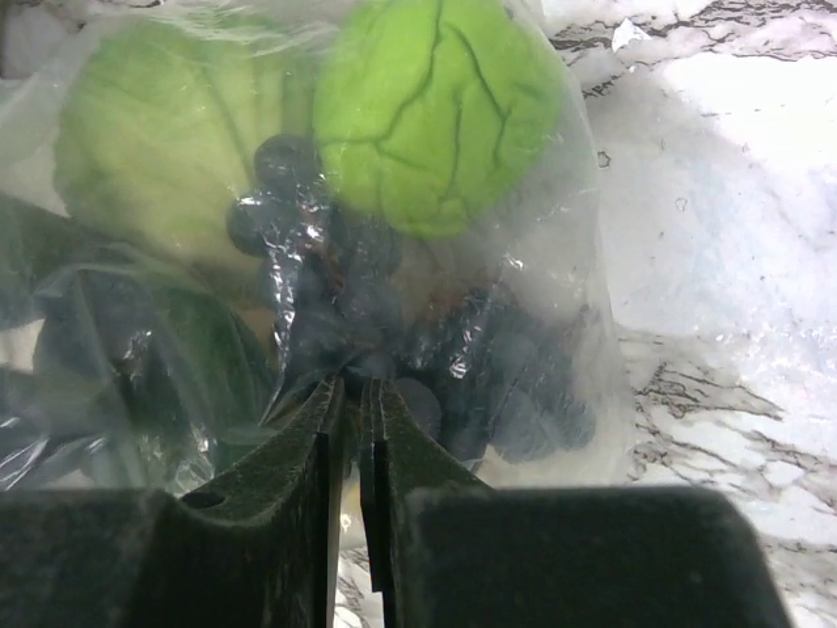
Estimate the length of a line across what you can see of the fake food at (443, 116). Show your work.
Real span ≈ 6.5 cm
Endpoints: (337, 39), (524, 174)
Apparent span = √((524 - 337)² + (174 - 39)²) = 231 px
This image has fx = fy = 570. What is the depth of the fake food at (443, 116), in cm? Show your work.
Distance from the camera = focal length · real span / apparent span = 570 · 6.5 / 231 = 16.0 cm
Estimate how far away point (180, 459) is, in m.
0.144
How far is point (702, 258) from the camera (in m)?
0.181
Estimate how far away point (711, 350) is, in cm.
18.7
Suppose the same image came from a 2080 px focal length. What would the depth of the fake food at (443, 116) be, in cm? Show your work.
Distance from the camera = focal length · real span / apparent span = 2080 · 6.5 / 231 = 58.5 cm
